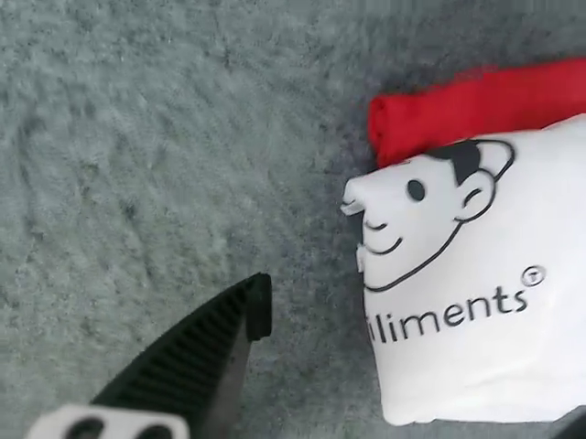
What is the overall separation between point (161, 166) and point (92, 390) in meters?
0.155

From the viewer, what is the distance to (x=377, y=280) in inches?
8.22

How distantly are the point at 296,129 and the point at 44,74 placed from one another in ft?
0.453

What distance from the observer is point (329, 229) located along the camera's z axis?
0.817 feet

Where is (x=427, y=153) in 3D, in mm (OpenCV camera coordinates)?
(61, -33, 201)

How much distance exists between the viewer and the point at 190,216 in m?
0.243

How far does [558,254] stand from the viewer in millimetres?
210

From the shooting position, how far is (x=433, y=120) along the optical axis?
8.34 inches

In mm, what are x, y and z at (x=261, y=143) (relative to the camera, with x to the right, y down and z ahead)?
(-23, -44, 235)

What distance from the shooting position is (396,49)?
8.95 inches

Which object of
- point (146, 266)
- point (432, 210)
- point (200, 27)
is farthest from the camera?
point (146, 266)

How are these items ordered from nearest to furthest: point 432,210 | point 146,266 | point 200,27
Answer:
point 432,210 → point 200,27 → point 146,266

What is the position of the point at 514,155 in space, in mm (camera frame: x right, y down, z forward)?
(100, -31, 195)

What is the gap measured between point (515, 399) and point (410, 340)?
0.237 feet

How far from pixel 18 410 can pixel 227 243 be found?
18.0 cm

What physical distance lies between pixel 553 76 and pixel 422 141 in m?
0.078

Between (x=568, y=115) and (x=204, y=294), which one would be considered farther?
(x=204, y=294)

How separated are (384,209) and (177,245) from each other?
0.128 metres

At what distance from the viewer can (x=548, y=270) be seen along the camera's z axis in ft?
0.695

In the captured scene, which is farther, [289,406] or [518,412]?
[289,406]

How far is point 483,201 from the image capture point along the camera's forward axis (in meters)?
0.198

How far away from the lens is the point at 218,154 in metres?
0.236

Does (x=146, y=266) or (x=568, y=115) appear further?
(x=146, y=266)
